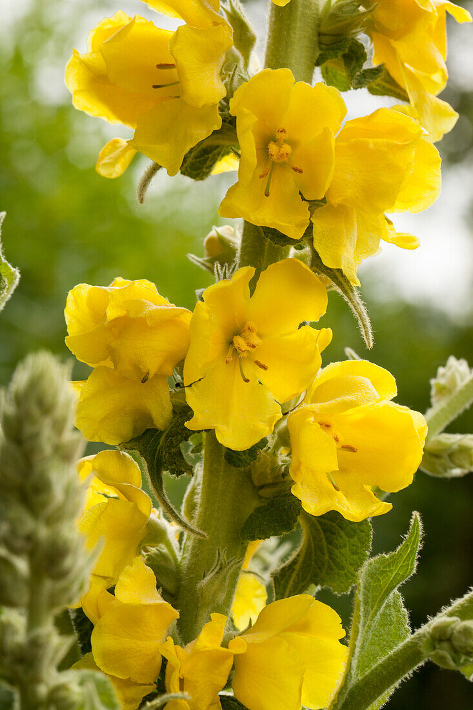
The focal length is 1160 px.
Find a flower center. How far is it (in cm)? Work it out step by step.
Position in the image: (245, 346)
Endpoints: (244, 381), (248, 320)
Apparent size = √((248 - 244)² + (381 - 320)²) = 61 px
Physical size ≈ 1.2 cm
Distance = focal length × physical size / apparent size = 1160 × 1.2 / 61 = 22.8 cm
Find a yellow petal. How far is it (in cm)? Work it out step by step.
Position in the image: (232, 406)
Endpoints: (196, 383), (271, 431)
Apparent size = √((271 - 196)² + (431 - 383)²) = 89 px
Physical size ≈ 1.6 cm
Distance = focal length × physical size / apparent size = 1160 × 1.6 / 89 = 20.9 cm
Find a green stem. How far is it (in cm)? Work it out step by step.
Position in the image: (219, 542)
Endpoints: (188, 643), (224, 393)
Apparent size = √((224 - 188)² + (643 - 393)²) = 253 px
Physical size ≈ 5.0 cm
Distance = focal length × physical size / apparent size = 1160 × 5.0 / 253 = 22.9 cm
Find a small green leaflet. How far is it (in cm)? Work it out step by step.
Position in the image: (163, 461)
Endpoints: (157, 430), (183, 529)
Apparent size = √((183 - 157)² + (529 - 430)²) = 102 px
Physical size ≈ 1.9 cm
Distance = focal length × physical size / apparent size = 1160 × 1.9 / 102 = 21.6 cm
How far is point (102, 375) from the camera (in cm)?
22.2
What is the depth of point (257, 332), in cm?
22.5
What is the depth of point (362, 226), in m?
0.219
